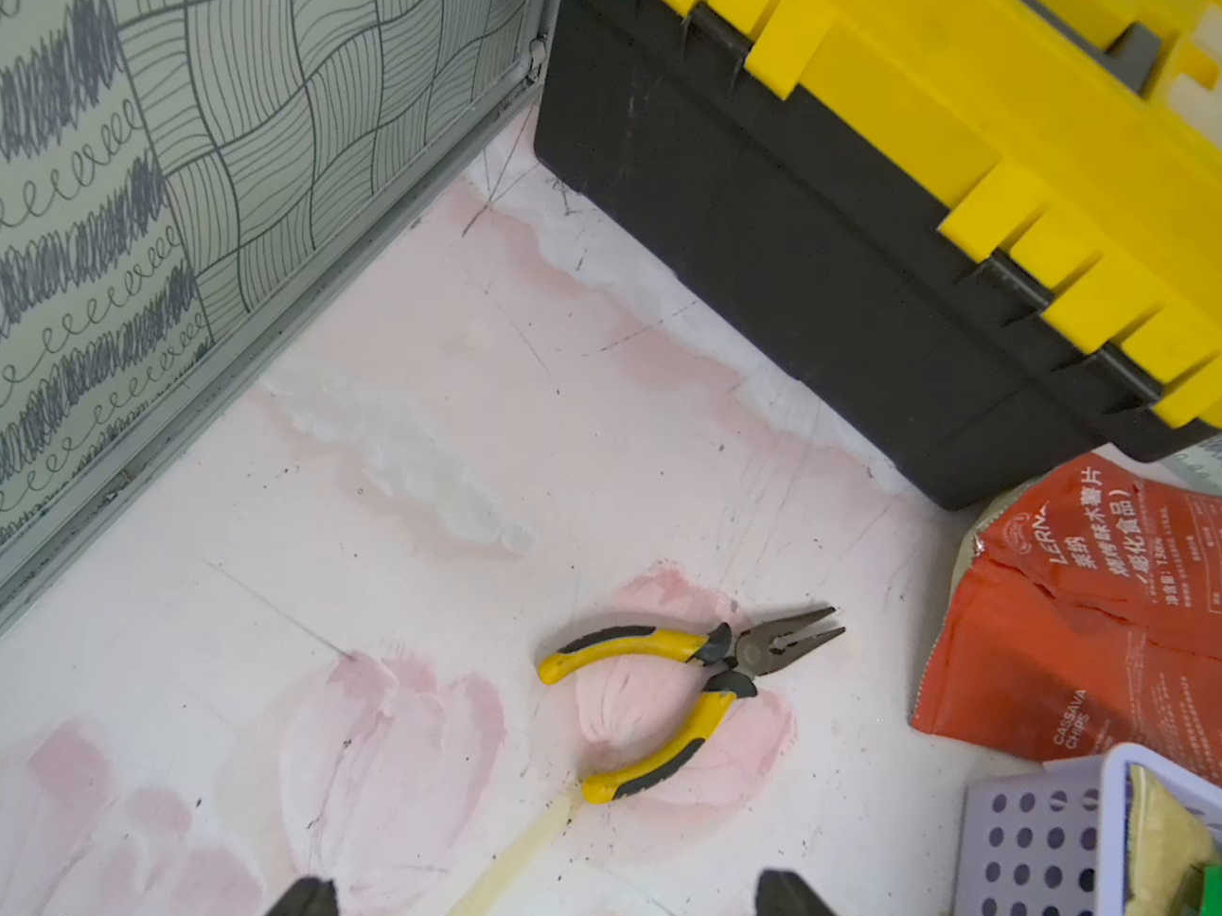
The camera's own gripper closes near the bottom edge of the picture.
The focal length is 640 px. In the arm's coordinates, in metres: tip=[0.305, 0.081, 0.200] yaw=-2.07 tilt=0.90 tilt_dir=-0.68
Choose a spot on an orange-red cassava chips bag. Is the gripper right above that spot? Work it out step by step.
Orange-red cassava chips bag: pixel (1142, 618)
Going straight down, the gripper lands at: (447, 871)
Offset right in the image ≈ 0.374 m
Offset up in the image ≈ 0.118 m
Image right, in the arm's axes = (cos(yaw), sin(yaw)) = (cos(-2.07), sin(-2.07)) = (-0.479, -0.878)
Image up, in the arm's axes = (-sin(yaw), cos(yaw)) = (0.878, -0.479)
Move = offset right × image right + offset up × image up = 0.374 × (-0.479, -0.878) + 0.118 × (0.878, -0.479) = (-0.076, -0.385) m
Target = tip + move = (0.305, 0.081) + (-0.076, -0.385) = (0.229, -0.304) m
Length of the move = √((-0.076)² + (-0.385)²) = 0.392 m
Lined up (within 0.02 m)? 0.392 ≥ 0.02, so no
